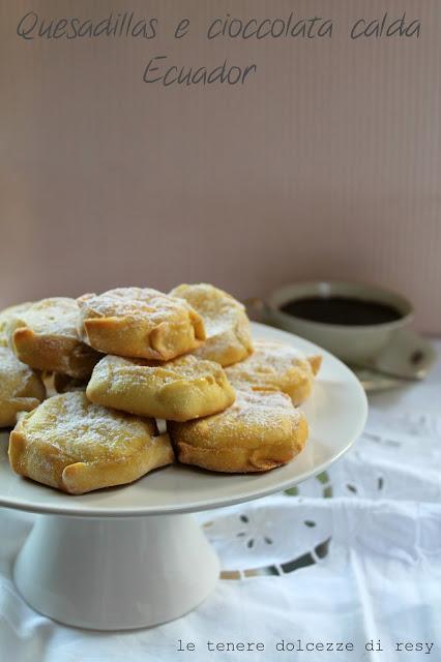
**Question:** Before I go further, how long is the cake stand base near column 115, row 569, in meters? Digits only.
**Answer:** 0.108

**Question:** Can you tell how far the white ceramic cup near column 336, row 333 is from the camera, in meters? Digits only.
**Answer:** 0.849

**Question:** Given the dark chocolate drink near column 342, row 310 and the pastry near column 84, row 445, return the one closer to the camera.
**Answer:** pastry

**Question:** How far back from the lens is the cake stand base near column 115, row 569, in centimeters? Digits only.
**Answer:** 65.4

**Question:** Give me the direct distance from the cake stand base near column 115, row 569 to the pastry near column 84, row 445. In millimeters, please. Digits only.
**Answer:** 98

